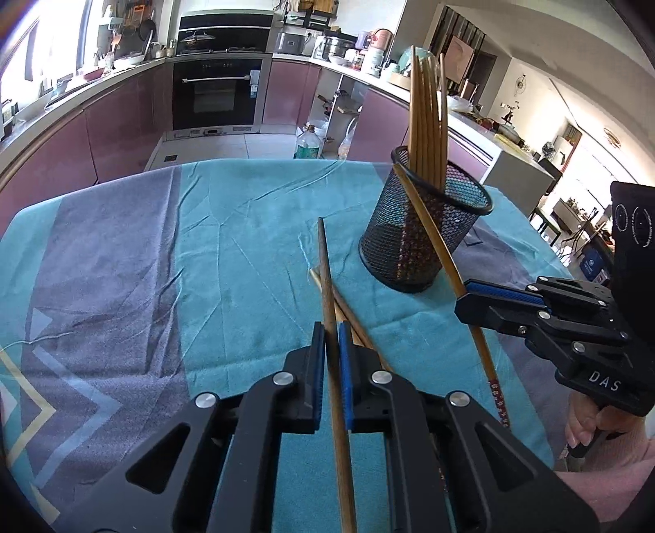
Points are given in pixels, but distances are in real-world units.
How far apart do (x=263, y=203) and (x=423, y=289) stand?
6.30 inches

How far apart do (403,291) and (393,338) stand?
1.75 inches

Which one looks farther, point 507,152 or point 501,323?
point 507,152

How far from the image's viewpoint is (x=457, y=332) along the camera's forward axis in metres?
0.177

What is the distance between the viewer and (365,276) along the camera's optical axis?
0.194 metres

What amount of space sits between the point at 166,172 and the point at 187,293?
150 millimetres

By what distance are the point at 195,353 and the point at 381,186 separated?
0.862 ft

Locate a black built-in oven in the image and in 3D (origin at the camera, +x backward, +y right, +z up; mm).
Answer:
(216, 92), at (-1476, -878, 1329)

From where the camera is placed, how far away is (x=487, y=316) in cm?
10.0

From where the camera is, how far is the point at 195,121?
159.0cm

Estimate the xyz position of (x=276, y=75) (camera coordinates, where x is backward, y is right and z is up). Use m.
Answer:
(-1.535, -0.420, 1.475)

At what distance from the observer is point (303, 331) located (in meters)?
0.152

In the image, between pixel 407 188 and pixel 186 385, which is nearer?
pixel 186 385

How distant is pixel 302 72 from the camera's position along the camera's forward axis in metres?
1.577

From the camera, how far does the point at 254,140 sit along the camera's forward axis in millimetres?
1796

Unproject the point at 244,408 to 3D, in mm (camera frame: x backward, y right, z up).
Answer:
(-60, -24, -41)

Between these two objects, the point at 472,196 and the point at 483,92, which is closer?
the point at 472,196

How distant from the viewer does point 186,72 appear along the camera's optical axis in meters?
1.229
